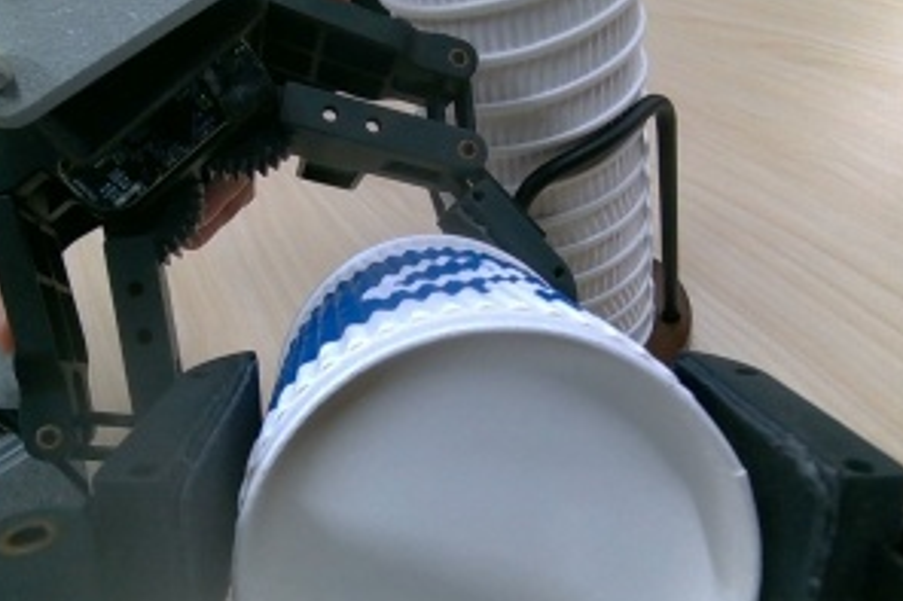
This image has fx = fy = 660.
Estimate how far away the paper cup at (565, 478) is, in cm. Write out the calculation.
Real size ≈ 5.8 cm
Edge pixels: (248, 478), (745, 478)
Size in the image = 745 - 248 = 497 px
Depth = focal length * real size / size in the image = 660 * 5.8 / 497 = 7.7 cm
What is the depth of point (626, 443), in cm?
7.7
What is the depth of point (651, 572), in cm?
7.9
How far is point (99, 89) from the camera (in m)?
0.13
